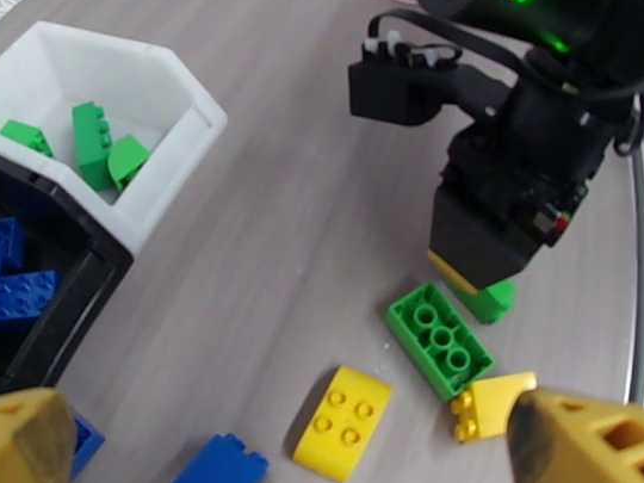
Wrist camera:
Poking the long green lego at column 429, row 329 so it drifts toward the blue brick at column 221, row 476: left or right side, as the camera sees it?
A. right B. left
A.
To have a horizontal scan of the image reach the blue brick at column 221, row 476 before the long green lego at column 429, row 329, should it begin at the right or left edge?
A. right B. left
B.
